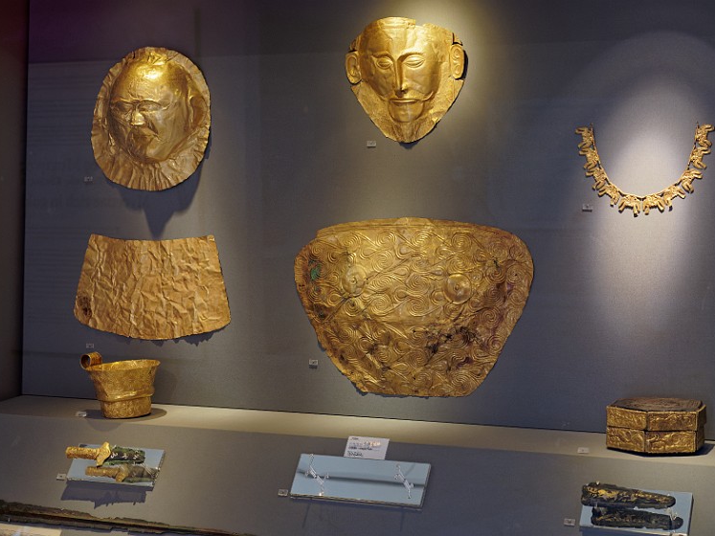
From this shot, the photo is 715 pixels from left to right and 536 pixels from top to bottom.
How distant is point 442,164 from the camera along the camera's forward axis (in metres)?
3.89

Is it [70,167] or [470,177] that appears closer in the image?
[470,177]

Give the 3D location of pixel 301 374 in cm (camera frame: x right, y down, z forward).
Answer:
(-25, 48, 413)

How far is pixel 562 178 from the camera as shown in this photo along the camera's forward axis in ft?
12.2

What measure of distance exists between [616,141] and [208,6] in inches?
78.4

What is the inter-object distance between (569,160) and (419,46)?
790 mm

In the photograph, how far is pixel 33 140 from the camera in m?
4.60

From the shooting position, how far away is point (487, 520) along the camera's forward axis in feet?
10.9

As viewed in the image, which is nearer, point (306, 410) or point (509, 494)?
point (509, 494)

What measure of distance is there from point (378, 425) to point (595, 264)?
113 cm

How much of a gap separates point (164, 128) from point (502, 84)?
1558 mm

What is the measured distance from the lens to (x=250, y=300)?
419 cm

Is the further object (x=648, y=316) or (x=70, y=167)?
(x=70, y=167)

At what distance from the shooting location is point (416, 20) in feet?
12.8

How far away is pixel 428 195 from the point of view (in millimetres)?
3909

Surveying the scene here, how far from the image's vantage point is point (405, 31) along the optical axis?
12.6 ft

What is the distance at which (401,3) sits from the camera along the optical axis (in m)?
3.93

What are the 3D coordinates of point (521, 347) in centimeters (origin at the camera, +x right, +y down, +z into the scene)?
(68, 33, 379)

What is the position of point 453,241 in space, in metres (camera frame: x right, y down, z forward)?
(0.41, -0.11, 3.85)

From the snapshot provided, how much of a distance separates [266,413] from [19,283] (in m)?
1.49

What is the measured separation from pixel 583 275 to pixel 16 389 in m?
2.85
